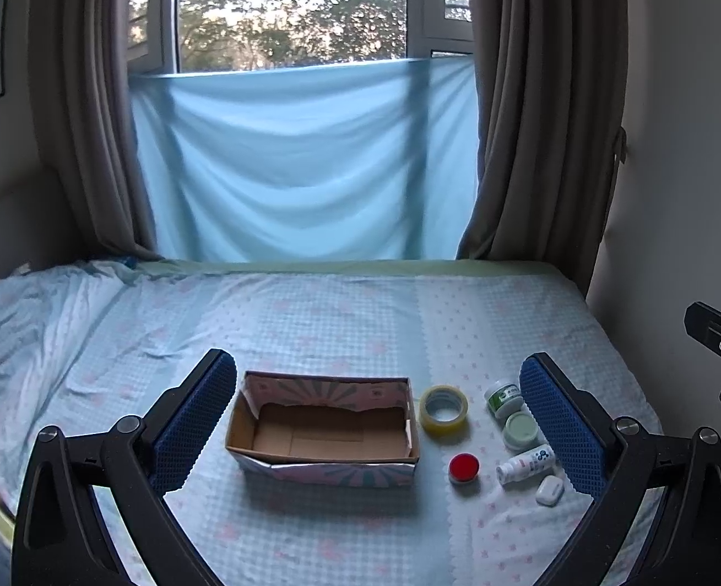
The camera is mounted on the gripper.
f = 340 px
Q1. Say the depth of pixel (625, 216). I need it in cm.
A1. approximately 80.4 centimetres

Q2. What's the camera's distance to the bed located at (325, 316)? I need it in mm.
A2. approximately 889 millimetres

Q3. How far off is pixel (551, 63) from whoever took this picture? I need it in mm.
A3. approximately 661 millimetres

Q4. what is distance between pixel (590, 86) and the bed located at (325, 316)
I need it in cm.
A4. approximately 103.2 centimetres

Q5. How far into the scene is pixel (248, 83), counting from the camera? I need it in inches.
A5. approximately 37.0 inches

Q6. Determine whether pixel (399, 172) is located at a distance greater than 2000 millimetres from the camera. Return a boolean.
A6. false

